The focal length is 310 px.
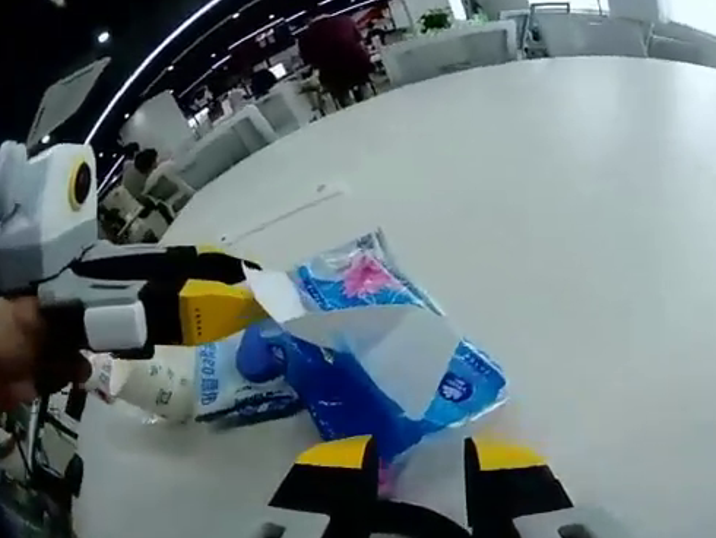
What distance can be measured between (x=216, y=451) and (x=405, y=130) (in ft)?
1.762

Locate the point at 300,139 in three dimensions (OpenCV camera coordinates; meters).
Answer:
(-0.176, -0.371, 0.827)

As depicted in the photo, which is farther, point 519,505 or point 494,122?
point 494,122

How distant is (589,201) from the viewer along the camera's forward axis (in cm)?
21.9

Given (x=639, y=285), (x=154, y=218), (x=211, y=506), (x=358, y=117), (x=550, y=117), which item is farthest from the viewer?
(x=154, y=218)

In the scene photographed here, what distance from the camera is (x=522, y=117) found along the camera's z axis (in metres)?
0.385

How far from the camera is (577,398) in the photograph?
127 mm

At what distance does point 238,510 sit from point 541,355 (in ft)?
0.805

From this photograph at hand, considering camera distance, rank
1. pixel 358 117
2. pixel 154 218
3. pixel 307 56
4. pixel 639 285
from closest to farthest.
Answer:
pixel 639 285 → pixel 358 117 → pixel 307 56 → pixel 154 218

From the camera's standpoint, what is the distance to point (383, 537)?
0.404 feet

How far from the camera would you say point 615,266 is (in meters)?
0.166

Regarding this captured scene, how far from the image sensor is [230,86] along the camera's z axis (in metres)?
2.792

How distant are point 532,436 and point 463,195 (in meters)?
0.240

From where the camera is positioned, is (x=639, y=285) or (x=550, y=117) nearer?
(x=639, y=285)

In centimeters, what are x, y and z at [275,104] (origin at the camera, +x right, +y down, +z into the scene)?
(-65.7, -122.2, 202.4)

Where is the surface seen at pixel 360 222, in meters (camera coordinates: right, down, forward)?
(0.002, -0.051, 0.343)

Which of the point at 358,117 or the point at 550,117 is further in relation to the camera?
the point at 358,117

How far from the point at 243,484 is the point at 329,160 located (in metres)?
0.523

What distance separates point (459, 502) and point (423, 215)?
9.97 inches

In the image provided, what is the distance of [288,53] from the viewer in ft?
8.336

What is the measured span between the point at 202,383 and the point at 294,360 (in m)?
0.136

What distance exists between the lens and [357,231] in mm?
334

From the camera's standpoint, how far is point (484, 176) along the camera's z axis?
310mm
